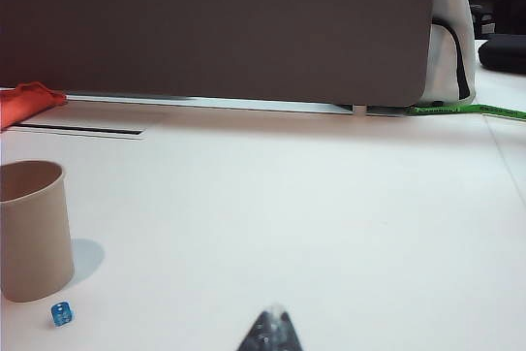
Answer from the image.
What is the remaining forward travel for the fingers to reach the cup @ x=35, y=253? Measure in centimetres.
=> 17.2 centimetres
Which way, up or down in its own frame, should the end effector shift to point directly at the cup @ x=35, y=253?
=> down
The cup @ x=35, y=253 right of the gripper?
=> no
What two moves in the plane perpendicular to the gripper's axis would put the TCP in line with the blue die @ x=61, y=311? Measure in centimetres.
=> left by 17.8 centimetres / down by 19.1 centimetres
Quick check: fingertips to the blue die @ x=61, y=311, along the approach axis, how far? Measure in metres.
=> 0.143 metres
